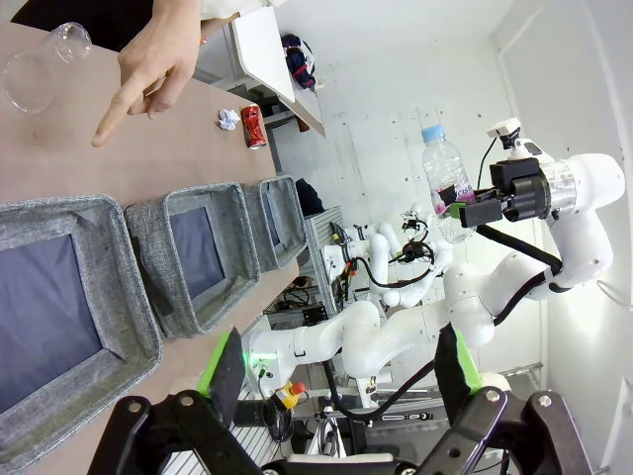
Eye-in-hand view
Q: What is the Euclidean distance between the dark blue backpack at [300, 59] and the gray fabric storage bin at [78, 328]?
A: roughly 2496 mm
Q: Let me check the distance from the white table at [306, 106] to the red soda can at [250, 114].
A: roughly 1517 mm
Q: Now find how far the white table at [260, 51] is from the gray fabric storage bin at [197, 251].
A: roughly 991 mm
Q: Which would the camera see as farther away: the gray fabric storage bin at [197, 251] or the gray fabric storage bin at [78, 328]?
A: the gray fabric storage bin at [197, 251]
